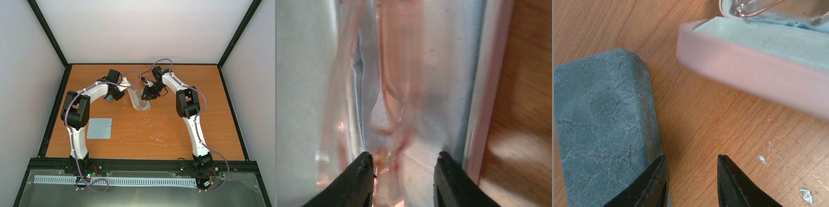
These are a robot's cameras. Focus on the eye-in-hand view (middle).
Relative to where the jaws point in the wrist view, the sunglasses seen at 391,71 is 33 millimeters up.
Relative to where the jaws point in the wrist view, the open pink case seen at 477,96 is 33 millimeters up.
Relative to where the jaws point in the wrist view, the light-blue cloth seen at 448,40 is 53 millimeters up.
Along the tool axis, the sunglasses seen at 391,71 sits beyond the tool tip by 29 millimeters.
